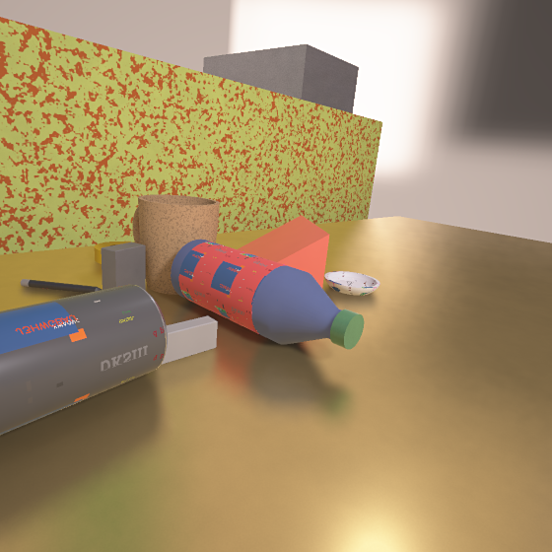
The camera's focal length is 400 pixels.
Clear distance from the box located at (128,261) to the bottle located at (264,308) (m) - 0.045 m
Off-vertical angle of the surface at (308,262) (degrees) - 0°
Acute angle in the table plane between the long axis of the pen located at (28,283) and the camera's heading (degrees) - 89°
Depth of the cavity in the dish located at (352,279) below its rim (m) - 0.010 m
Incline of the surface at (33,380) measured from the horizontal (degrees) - 79°
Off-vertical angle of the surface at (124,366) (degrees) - 10°
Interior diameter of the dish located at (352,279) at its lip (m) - 0.067 m
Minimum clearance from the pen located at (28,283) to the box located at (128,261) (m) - 0.005 m
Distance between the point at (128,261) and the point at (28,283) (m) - 0.118 m
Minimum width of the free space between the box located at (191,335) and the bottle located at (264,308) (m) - 0.026 m
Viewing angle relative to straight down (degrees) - 74°
